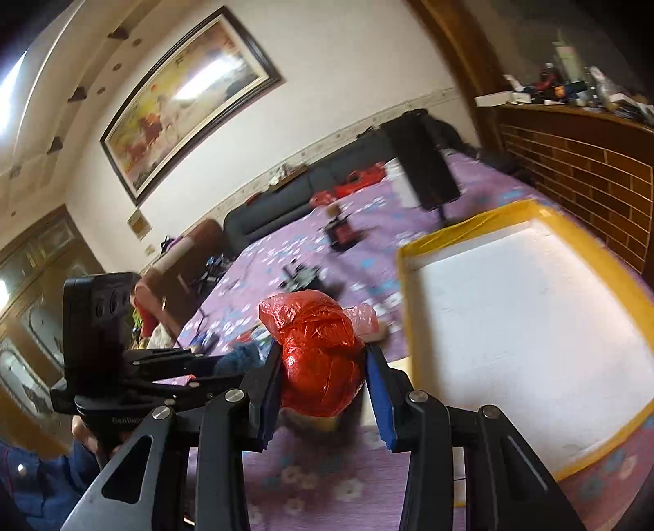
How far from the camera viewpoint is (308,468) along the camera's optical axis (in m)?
0.19

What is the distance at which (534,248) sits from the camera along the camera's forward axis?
0.24 metres

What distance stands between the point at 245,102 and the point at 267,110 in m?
0.20

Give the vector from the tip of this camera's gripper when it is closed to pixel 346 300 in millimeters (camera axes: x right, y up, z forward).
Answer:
(34, 10, 245)

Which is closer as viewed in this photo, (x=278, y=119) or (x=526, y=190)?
(x=526, y=190)

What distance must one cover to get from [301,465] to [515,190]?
0.52 metres

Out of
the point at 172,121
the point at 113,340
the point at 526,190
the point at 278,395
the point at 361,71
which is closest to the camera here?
the point at 278,395

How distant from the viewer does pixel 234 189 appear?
191.5 cm

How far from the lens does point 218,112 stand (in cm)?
152.1

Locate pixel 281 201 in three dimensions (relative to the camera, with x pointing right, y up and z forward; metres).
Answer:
(-0.281, 0.558, 1.655)

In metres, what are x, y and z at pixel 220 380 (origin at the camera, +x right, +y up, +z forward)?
(-0.073, -0.070, 0.158)

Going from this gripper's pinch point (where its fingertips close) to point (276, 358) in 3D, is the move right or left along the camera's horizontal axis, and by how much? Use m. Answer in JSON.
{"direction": "left", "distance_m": 0.021}

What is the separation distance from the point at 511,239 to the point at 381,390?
326mm

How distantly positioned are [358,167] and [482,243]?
137.4 centimetres

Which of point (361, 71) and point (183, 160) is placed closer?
point (361, 71)

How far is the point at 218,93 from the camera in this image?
144.0 centimetres

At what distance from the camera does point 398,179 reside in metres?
0.49

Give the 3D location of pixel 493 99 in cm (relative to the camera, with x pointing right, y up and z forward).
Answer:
(87.1, 93.4, 79.1)

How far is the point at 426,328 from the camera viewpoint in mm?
255

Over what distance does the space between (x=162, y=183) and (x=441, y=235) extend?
2468mm

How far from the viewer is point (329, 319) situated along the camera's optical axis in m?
0.12

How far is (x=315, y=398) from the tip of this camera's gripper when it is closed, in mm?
37

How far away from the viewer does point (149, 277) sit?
1.31m

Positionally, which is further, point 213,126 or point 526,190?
point 213,126

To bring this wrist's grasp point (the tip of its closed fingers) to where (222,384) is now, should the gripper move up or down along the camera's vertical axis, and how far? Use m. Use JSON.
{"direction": "down", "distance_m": 0.036}

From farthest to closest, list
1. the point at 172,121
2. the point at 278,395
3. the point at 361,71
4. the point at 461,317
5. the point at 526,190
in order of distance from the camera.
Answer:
the point at 172,121 > the point at 361,71 > the point at 526,190 > the point at 461,317 > the point at 278,395
